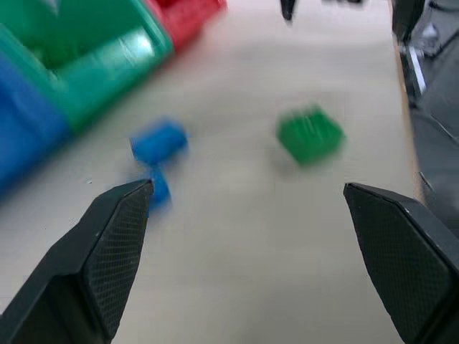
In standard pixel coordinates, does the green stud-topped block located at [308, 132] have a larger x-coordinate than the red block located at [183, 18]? yes
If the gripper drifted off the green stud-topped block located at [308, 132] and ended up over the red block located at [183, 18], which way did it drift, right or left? left
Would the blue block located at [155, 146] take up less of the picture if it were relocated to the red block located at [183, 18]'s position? yes
